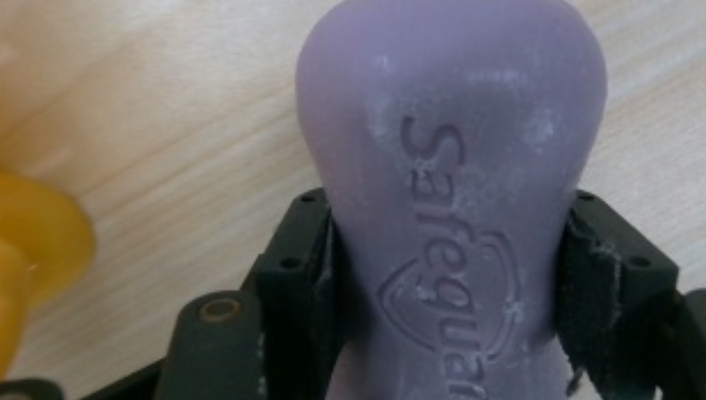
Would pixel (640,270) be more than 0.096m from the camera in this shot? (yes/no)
No.
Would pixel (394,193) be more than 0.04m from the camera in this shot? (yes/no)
Yes.
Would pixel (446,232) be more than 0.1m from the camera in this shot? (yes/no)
No.
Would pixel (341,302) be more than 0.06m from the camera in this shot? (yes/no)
Yes.
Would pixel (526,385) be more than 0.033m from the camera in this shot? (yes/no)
Yes.
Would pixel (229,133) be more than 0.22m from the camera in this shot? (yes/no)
No.
